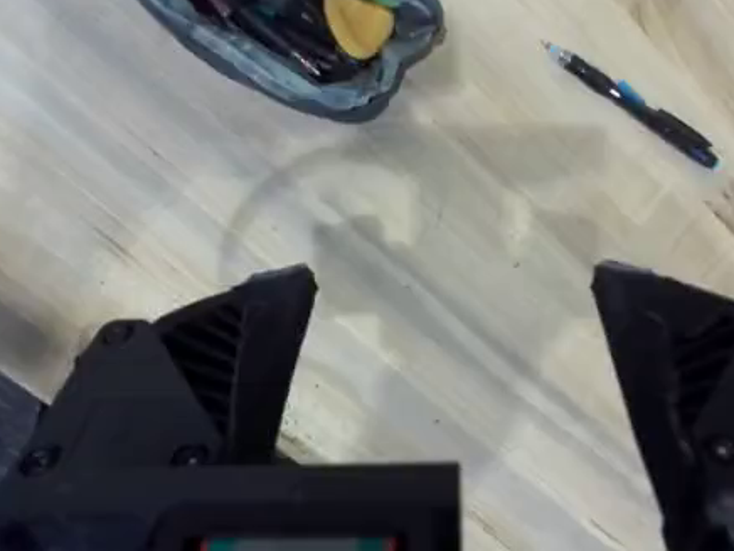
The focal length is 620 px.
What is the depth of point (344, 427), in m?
0.437
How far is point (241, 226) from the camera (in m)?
0.398
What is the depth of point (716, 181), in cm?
43.5
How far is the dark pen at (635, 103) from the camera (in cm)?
42.8
